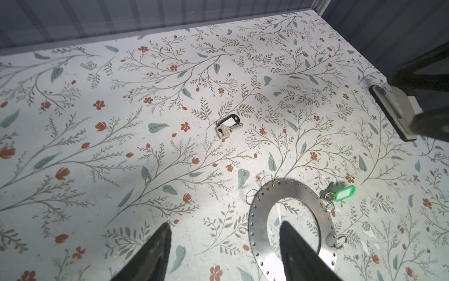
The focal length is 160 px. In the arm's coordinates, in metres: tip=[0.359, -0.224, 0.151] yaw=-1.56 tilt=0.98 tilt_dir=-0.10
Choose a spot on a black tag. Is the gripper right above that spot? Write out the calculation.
Black tag: pixel (229, 124)
Spot straight below the gripper: (205, 233)
Offset right in the picture ≈ 0.035 m
Offset up in the picture ≈ 0.164 m
Picture right, in the arm's axes = (cos(yaw), sin(yaw)) = (cos(-1.56), sin(-1.56)) = (0.011, -1.000)
Picture up, in the arm's axes = (-sin(yaw), cos(yaw)) = (1.000, 0.011)
Move = offset right × picture right + offset up × picture up = 0.035 × (0.011, -1.000) + 0.164 × (1.000, 0.011) = (0.164, -0.033) m
New position = tip + move = (0.359, -0.224) + (0.164, -0.033) = (0.523, -0.257) m
Length of the move = √(0.164² + (-0.033)²) = 0.167 m
Lined up (within 0.02 m)? 0.167 ≥ 0.02, so no
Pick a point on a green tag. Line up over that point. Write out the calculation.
Green tag: pixel (344, 193)
Spot straight below the gripper: (205, 233)
Offset right in the picture ≈ 0.230 m
Offset up in the picture ≈ 0.054 m
Picture right, in the arm's axes = (cos(yaw), sin(yaw)) = (cos(-1.56), sin(-1.56)) = (0.011, -1.000)
Picture up, in the arm's axes = (-sin(yaw), cos(yaw)) = (1.000, 0.011)
Move = offset right × picture right + offset up × picture up = 0.230 × (0.011, -1.000) + 0.054 × (1.000, 0.011) = (0.057, -0.229) m
New position = tip + move = (0.359, -0.224) + (0.057, -0.229) = (0.416, -0.453) m
Length of the move = √(0.057² + (-0.229)²) = 0.236 m
Lined up before moving (within 0.02 m)? 0.236 ≥ 0.02, so no
